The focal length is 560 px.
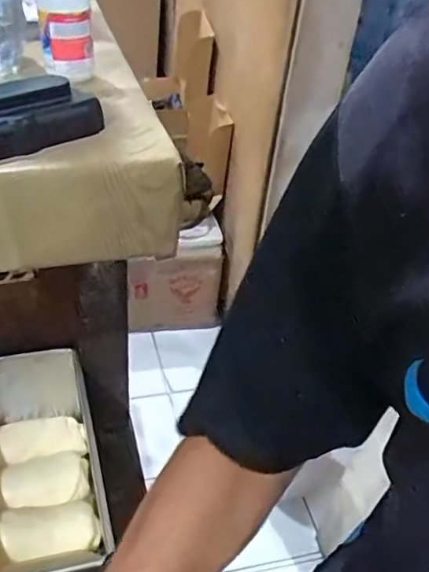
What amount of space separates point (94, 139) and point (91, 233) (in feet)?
0.185

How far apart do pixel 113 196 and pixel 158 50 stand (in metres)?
2.102

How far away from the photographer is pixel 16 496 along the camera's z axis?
1.921ft

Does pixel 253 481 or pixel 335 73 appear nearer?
pixel 253 481

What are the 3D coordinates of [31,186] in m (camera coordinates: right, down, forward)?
(-0.101, -0.054, 0.305)

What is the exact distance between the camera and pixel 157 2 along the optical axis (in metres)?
2.111

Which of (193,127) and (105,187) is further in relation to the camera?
(193,127)

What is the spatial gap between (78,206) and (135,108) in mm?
95

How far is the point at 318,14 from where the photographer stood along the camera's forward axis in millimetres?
1217

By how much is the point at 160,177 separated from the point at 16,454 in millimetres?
449

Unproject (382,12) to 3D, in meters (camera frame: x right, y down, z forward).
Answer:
(0.469, -0.767, 1.668)

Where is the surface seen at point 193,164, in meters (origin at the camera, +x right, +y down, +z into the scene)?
(-0.067, -0.360, 1.698)

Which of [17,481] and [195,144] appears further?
[195,144]

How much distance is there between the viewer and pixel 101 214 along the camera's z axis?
32.6 cm

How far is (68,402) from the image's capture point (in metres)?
0.667

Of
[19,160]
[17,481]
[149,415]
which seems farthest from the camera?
[149,415]

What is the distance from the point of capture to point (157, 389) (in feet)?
5.574

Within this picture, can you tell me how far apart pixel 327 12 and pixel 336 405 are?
108.3 centimetres

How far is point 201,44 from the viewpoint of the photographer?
1.633 metres

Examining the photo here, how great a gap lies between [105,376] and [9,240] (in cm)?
33.7

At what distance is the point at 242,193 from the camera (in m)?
1.736

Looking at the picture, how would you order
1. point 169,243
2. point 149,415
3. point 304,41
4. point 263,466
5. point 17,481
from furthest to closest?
point 149,415
point 304,41
point 17,481
point 263,466
point 169,243

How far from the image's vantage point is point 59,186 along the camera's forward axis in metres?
0.310
